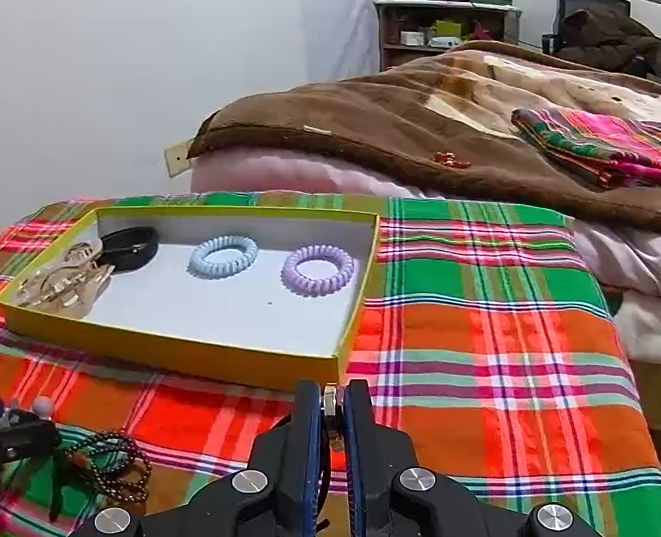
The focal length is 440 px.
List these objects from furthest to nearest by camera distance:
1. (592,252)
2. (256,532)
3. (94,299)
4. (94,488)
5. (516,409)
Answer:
1. (592,252)
2. (94,299)
3. (516,409)
4. (94,488)
5. (256,532)

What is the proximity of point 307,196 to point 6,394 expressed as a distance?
0.32 metres

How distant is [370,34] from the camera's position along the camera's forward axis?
209.5cm

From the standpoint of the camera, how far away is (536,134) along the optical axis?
65.9 cm

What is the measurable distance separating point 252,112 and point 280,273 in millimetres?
390

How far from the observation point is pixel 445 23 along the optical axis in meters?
2.06

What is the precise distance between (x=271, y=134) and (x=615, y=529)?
1.856 ft

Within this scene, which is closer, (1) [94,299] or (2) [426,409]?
(2) [426,409]

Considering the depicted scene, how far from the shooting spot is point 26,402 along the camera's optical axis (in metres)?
0.23

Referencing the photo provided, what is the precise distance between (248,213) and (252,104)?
362 mm

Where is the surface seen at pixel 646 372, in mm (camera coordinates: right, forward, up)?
(377, 418, -120)

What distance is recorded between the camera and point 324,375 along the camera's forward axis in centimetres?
22.1

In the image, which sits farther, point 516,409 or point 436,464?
point 516,409

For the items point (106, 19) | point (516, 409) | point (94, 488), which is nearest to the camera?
point (94, 488)

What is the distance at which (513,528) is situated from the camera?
0.207 ft

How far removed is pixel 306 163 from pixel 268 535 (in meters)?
0.52

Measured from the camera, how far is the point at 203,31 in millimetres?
1230

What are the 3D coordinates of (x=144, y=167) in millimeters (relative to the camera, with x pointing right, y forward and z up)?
(-547, 1202, 301)

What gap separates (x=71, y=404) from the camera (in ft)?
0.76

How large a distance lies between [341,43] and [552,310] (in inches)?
77.37

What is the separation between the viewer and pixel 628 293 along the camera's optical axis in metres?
0.44

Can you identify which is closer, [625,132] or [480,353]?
[480,353]

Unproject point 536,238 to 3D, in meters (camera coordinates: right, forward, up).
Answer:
(0.178, 0.352, 0.027)
